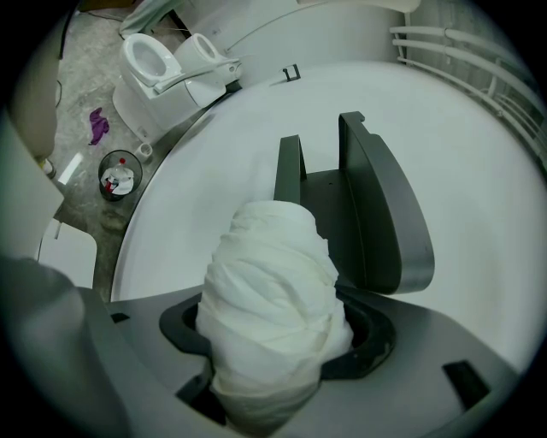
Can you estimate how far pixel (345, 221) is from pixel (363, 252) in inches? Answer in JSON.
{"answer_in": 1.8}

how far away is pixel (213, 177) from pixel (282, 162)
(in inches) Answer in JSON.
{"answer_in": 10.3}

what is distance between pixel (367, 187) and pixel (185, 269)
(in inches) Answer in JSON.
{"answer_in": 11.9}

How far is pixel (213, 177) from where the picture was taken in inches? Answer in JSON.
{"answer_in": 12.6}

